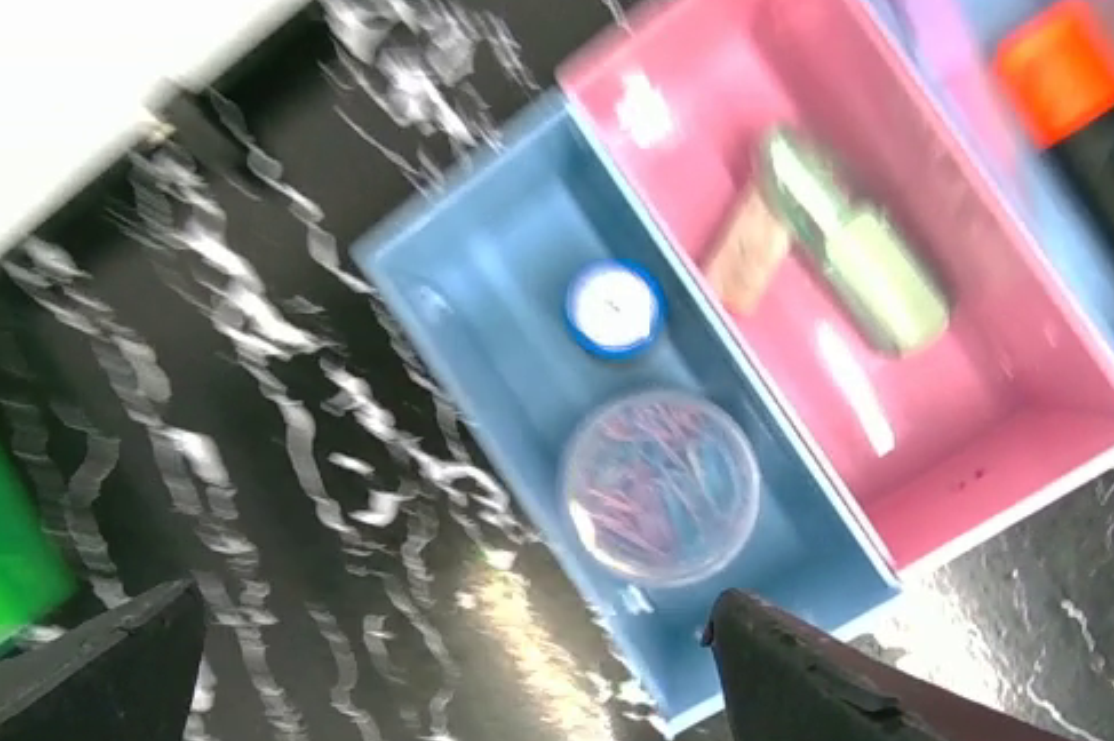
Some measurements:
<question>Edge to edge, how wide is the blue-capped bottle? Round it. Reply in plain English.</question>
<answer>Maybe 3 centimetres.</answer>
<question>Compute the depth of the blue-capped bottle in camera coordinates. Round it. Reply in plain English.</question>
<answer>Roughly 25 centimetres.</answer>
<question>What's the straight distance from the pink bin at [1016, 421] over to the blue-capped bottle at [611, 307]? Round it. Reply in plain English.</question>
<answer>It comes to 14 centimetres.</answer>
